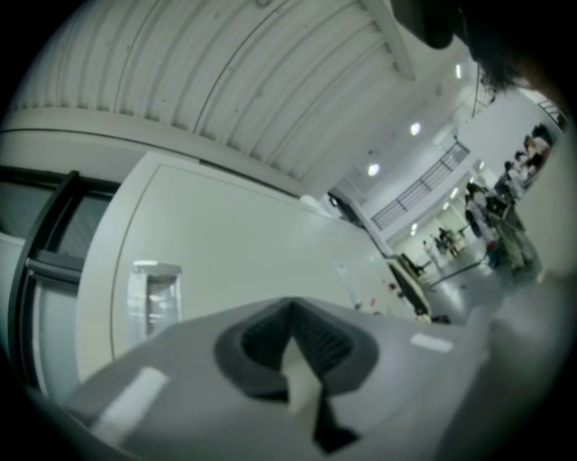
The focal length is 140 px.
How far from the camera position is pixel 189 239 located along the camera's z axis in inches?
4.64

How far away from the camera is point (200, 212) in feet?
0.471

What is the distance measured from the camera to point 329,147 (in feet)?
4.393

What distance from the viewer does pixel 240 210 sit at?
0.190 m

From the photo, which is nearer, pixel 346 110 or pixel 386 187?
pixel 346 110

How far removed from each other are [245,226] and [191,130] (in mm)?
1227

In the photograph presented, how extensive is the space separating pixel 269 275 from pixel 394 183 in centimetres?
767.9

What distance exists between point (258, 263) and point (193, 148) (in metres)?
1.110

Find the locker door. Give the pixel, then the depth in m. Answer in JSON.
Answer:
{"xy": [244, 252], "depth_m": 0.153}

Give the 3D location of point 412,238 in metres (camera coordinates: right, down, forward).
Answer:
(6.078, 0.378, 5.415)

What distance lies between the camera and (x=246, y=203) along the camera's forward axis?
0.208m

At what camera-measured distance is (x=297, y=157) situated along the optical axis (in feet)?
4.421

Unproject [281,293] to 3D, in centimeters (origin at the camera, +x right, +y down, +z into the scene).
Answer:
(-1.0, 7.4, 14.9)

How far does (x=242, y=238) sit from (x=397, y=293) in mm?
546

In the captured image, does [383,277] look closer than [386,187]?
Yes

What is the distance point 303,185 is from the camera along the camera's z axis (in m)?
1.601

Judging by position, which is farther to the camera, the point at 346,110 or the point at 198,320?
the point at 346,110

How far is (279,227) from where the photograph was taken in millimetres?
225
